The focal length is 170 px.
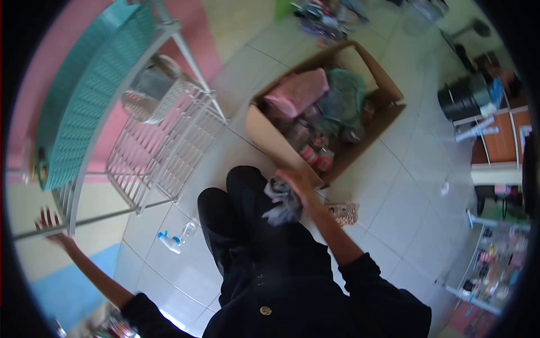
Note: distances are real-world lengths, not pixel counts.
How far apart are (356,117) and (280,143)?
302 mm

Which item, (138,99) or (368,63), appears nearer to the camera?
(138,99)

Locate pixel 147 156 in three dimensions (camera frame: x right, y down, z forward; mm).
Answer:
(-343, -51, 389)

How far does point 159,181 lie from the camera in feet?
2.044

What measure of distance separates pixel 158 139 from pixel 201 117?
28.5 centimetres

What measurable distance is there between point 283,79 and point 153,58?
404 mm

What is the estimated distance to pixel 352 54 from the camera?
0.510m

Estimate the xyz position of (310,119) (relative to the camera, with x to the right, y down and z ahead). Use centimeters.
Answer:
(13.7, -19.3, 57.8)

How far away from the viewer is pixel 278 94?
1.532ft

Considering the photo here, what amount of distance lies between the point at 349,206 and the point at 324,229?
44.1cm

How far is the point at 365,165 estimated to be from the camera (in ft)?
2.403

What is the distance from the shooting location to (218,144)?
2.156 feet

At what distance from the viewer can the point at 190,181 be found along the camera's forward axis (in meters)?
0.647

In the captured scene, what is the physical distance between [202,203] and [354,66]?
77.4 cm

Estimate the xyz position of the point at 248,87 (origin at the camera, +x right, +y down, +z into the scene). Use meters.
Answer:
(-0.104, -0.392, 0.703)

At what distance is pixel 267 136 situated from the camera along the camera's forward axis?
506 mm

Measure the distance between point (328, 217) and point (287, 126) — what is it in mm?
357

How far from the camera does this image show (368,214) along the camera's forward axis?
2.377 ft

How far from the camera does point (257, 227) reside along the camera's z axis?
47.5cm
